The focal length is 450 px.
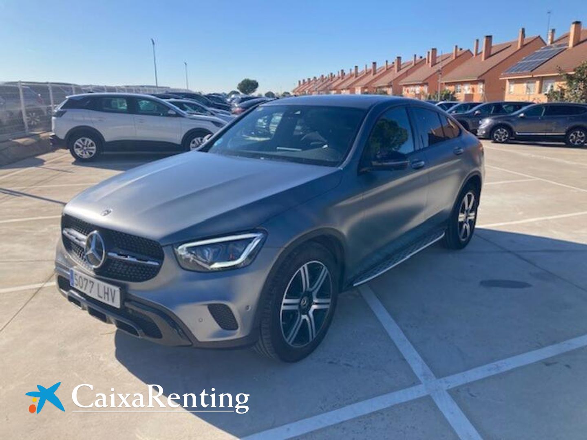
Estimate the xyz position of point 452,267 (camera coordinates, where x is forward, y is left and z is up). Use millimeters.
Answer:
(4840, -1701, -512)

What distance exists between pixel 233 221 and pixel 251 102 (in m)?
21.8

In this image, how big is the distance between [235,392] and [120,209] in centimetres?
135

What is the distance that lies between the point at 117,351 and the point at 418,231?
111 inches

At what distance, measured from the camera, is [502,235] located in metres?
6.01

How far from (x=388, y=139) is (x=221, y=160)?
4.74 ft

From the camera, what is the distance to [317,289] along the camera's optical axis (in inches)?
123

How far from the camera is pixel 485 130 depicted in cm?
1927

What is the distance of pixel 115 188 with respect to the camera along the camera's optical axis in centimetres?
324

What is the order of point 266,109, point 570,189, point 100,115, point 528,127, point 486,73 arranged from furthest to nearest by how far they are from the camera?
point 486,73
point 528,127
point 100,115
point 570,189
point 266,109

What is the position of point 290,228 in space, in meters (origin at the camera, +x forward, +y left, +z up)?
(2.76, 0.02, -0.05)

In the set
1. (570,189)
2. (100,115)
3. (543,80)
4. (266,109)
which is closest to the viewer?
(266,109)

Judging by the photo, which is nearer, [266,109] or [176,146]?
[266,109]

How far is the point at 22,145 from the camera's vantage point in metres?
13.3

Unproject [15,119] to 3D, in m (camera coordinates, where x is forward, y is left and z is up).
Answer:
(15.08, 9.26, 3.34)

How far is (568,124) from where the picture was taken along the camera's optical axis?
57.6ft

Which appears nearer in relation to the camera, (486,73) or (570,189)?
(570,189)

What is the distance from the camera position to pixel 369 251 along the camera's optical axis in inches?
143

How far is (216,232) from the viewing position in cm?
256

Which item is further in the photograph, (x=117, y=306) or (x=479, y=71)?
(x=479, y=71)

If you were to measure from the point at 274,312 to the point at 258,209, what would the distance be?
63 centimetres

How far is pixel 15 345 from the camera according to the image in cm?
328

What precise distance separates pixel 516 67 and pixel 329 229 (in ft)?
147
